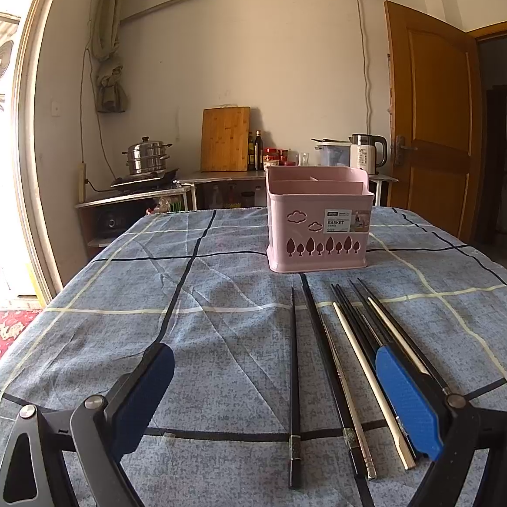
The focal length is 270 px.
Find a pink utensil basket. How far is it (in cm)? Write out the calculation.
Location: (319, 223)
Edge pixels: (268, 219), (371, 219)
Apparent size = 371 − 268 = 103 px
Real size ≈ 14.6 cm
Distance from the camera = focal length × real size / apparent size = 270 × 14.6 / 103 = 38.3 cm
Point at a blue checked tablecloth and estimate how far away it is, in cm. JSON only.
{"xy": [214, 336], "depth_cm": 24.9}
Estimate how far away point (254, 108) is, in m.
1.525
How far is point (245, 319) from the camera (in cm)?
27.6
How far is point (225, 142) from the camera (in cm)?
155.1
